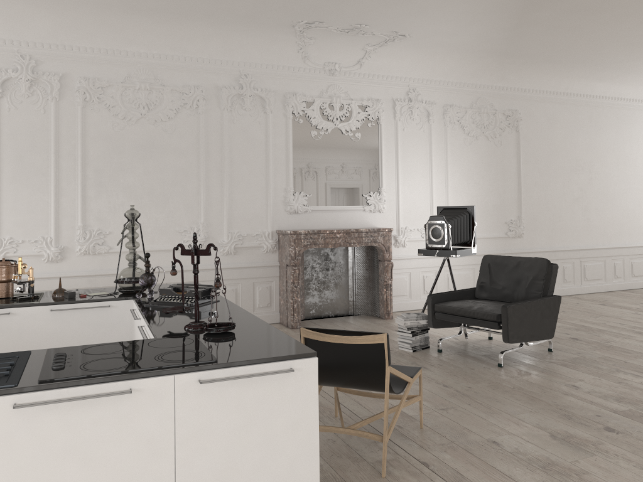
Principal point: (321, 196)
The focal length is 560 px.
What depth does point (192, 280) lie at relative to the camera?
6.96 metres

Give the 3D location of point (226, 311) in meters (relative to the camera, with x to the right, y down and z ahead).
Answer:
(-0.56, 0.68, 3.28)

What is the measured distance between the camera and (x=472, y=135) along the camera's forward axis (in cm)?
875

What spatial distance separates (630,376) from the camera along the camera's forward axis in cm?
481

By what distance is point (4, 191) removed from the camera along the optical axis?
621cm

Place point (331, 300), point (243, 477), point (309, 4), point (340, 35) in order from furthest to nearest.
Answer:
point (331, 300), point (340, 35), point (309, 4), point (243, 477)

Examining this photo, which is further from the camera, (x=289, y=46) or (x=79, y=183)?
(x=289, y=46)

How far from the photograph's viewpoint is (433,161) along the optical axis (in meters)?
8.43

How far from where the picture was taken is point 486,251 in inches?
346

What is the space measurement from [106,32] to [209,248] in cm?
486

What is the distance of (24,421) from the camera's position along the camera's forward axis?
1.86 m

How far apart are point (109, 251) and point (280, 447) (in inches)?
196

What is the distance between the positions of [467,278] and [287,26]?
4.65m

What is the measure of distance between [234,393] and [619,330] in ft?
19.8

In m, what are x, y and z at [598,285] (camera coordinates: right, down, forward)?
(4.83, 1.56, 9.67)

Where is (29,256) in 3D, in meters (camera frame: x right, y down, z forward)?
(-3.30, 0.68, 6.28)

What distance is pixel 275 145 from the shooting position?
7.48 meters

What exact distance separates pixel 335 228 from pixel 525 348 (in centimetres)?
298

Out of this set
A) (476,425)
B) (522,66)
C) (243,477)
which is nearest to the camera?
(243,477)

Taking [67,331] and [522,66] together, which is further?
[522,66]

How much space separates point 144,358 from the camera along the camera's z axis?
2.20 m

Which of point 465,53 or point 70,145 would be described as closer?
point 70,145

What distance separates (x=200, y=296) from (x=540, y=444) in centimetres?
231
